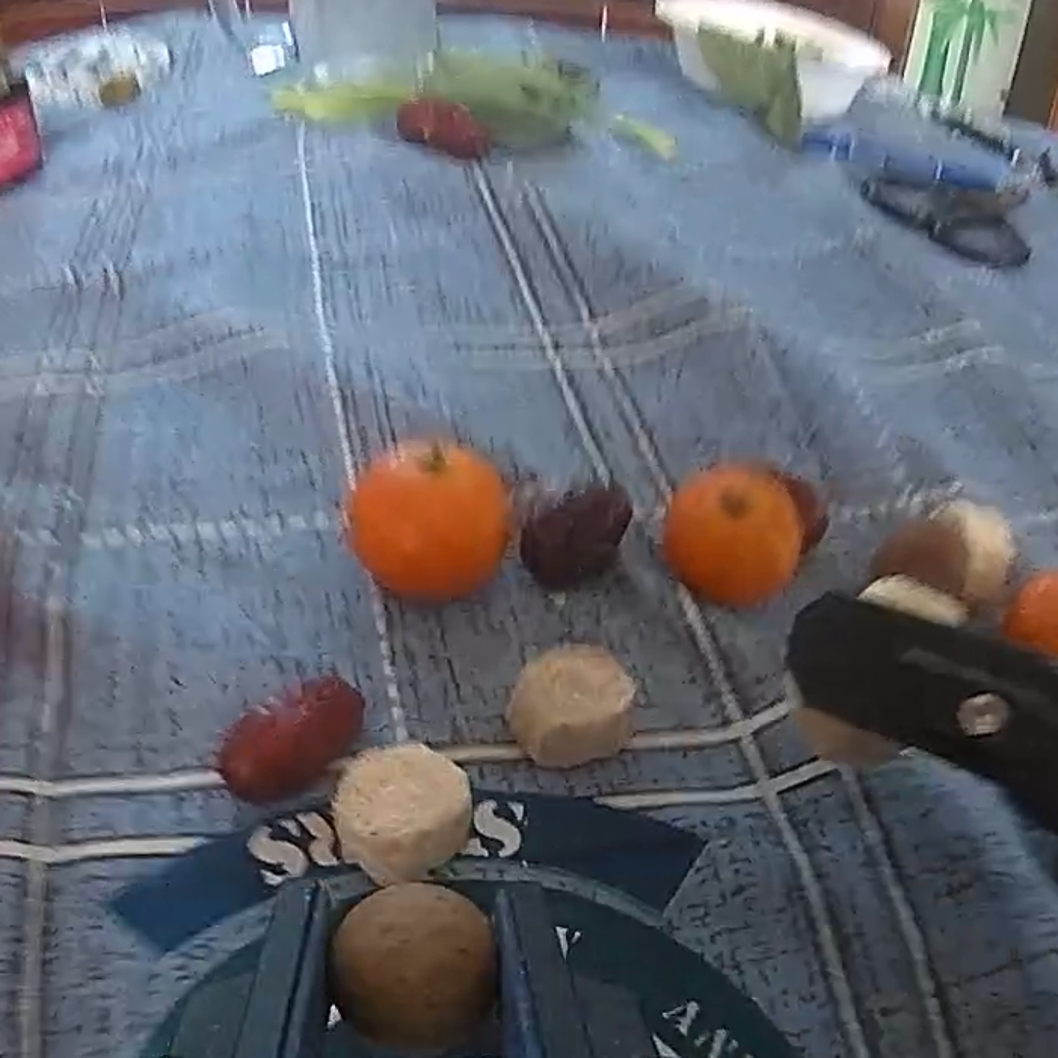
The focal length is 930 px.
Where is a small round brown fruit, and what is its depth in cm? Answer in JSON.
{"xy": [417, 950], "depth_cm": 11.0}
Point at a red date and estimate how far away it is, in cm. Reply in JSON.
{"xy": [282, 744], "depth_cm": 16.8}
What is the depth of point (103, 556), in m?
0.213
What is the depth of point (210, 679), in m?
0.189
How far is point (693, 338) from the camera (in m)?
0.265
